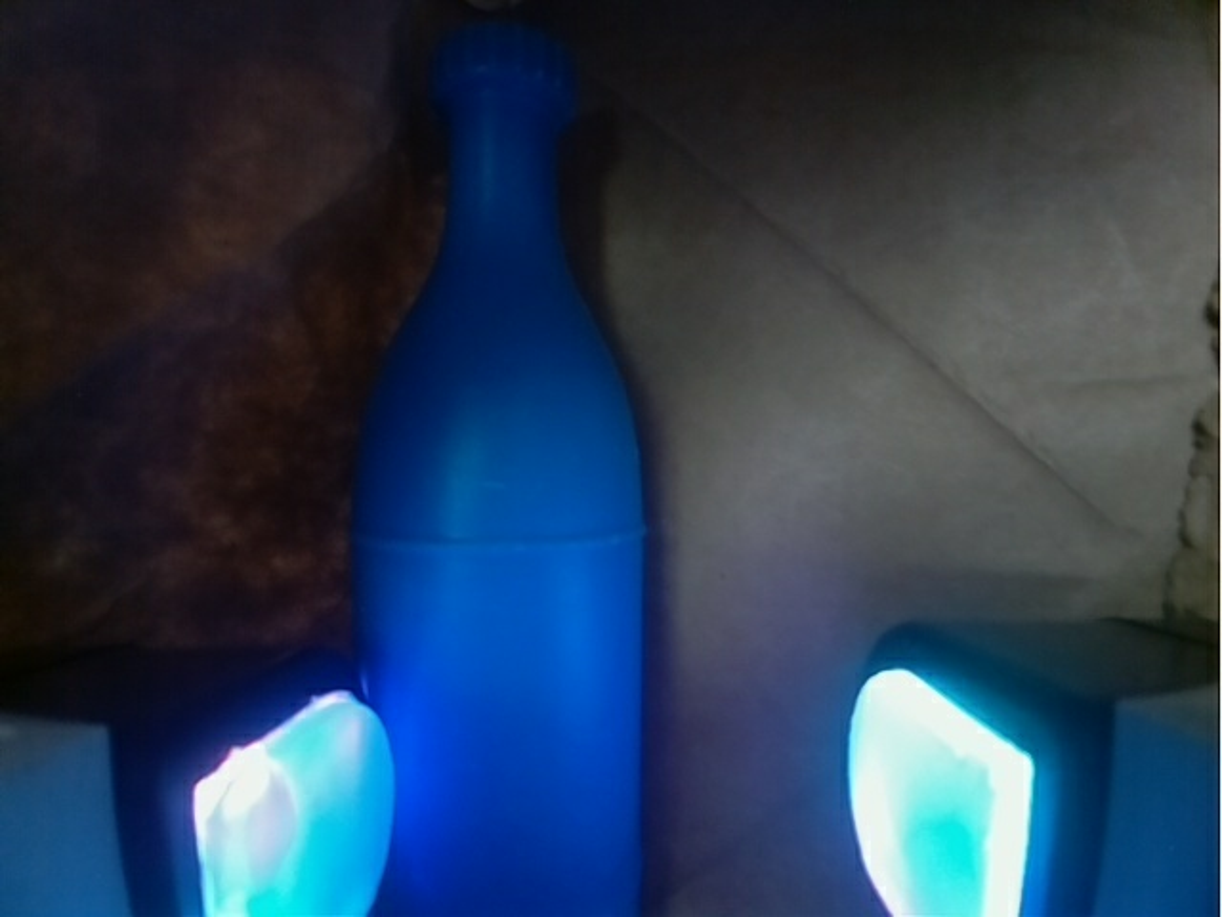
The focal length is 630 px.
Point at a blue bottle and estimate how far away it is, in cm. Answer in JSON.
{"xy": [499, 533], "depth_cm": 6.7}
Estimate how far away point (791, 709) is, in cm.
7.5
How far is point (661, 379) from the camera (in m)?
0.08
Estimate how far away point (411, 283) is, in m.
0.08
